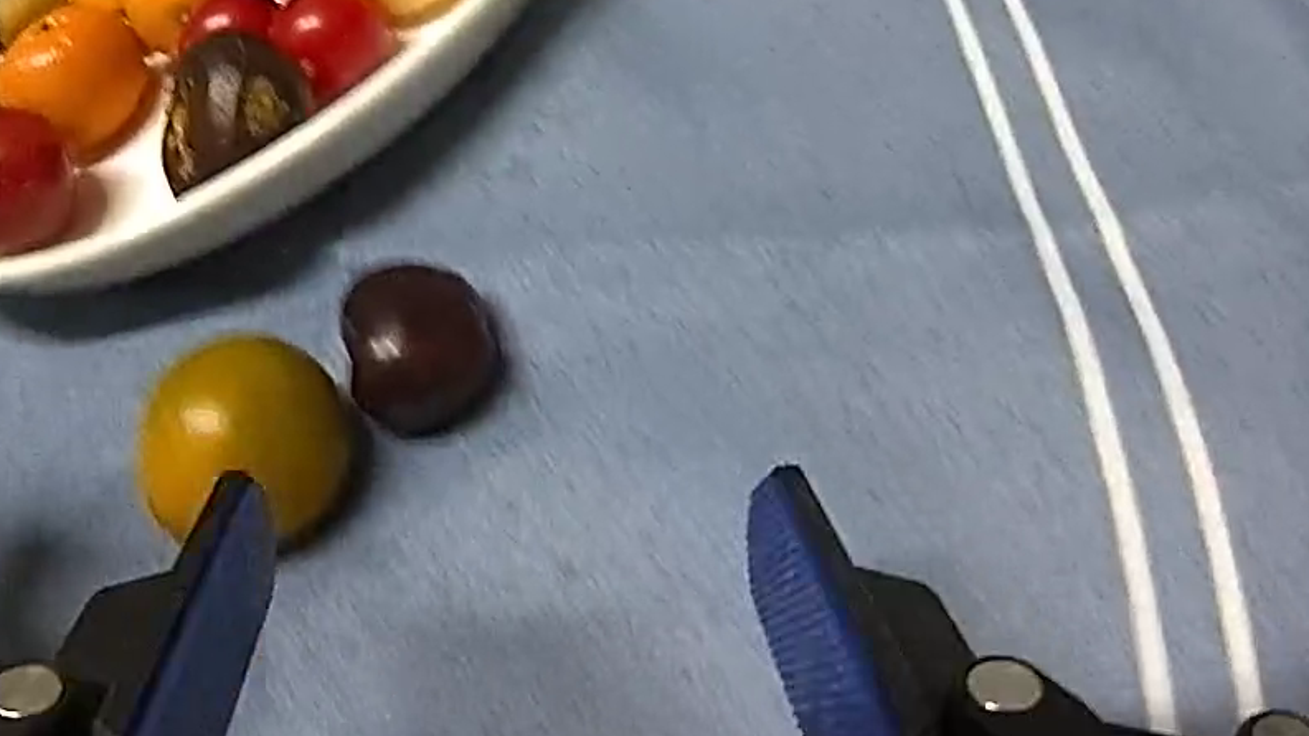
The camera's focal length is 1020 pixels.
Q1. If you read the photo like a line of Hebrew text, does the dark purple fruit at (x=235, y=111) come after or before the middle?
A1. after

Q2. With image rows numbered from the top starting at zero, is the row number of the dark purple fruit at (x=235, y=111) larger than that of the small dark fruit at (x=420, y=350)?
A2. no

Q3. From the viewpoint of someone looking back toward the camera, is the small dark fruit at (x=420, y=350) on their right or left?
A3. right

Q4. Sweeping your eyes across from the right edge, would the dark purple fruit at (x=235, y=111) be seen after or before the midpoint?
A4. after

